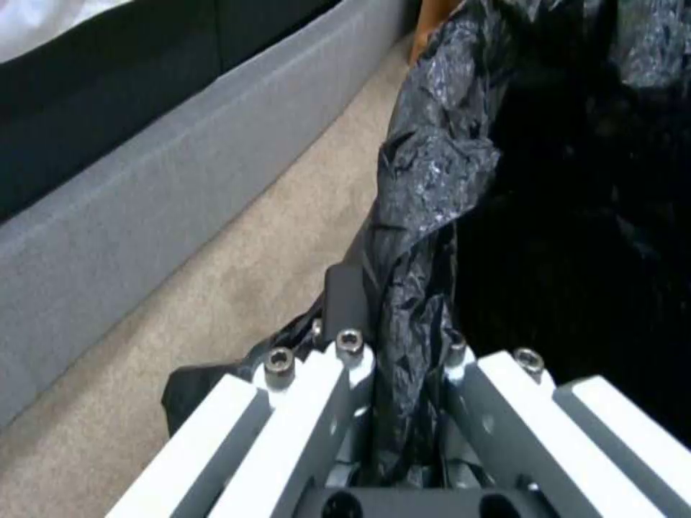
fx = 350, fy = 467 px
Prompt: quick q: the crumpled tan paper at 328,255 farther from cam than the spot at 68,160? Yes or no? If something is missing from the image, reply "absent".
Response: absent

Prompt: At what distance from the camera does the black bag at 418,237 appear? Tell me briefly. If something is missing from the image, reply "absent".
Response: About 10.7 cm from the camera.

